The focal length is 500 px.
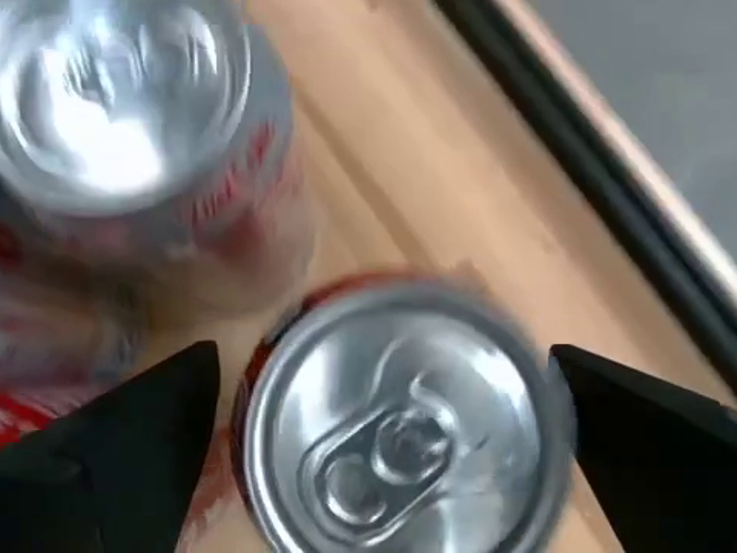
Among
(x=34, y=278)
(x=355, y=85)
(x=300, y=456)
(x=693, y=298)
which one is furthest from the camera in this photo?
(x=355, y=85)

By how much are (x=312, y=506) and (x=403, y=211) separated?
0.197 meters

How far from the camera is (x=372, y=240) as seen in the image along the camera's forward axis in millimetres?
256

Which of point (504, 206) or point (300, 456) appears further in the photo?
point (504, 206)

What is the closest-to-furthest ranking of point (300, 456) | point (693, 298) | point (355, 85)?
point (300, 456) → point (693, 298) → point (355, 85)

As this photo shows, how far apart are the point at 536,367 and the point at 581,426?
0.023 m

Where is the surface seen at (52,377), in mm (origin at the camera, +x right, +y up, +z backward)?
(-89, -28, -136)

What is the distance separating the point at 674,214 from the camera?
9.84 inches

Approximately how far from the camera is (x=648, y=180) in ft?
0.828

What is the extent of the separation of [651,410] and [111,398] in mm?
82

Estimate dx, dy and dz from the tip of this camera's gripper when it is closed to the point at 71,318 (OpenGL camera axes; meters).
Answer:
(-0.094, 0.006, -0.032)

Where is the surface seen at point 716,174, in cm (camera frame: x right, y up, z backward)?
(81.5, 24.0, -118.7)

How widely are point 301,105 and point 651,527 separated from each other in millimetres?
244

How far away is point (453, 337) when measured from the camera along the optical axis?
82 mm

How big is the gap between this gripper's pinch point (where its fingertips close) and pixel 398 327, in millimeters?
29

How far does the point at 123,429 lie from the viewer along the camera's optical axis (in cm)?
6.6

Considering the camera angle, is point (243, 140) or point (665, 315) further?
point (665, 315)

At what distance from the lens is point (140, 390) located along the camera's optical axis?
0.077 m

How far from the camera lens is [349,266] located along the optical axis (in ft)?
0.832

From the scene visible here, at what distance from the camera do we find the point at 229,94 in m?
0.092

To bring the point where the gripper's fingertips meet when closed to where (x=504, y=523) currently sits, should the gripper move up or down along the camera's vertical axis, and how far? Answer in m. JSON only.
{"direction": "down", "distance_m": 0.021}

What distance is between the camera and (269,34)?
272mm

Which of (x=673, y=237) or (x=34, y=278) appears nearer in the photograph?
(x=34, y=278)

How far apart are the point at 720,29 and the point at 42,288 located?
1.595 metres

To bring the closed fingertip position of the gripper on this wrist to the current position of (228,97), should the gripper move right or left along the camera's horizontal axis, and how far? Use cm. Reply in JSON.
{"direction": "left", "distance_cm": 3.3}

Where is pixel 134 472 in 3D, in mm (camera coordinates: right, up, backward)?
(-33, -28, -69)
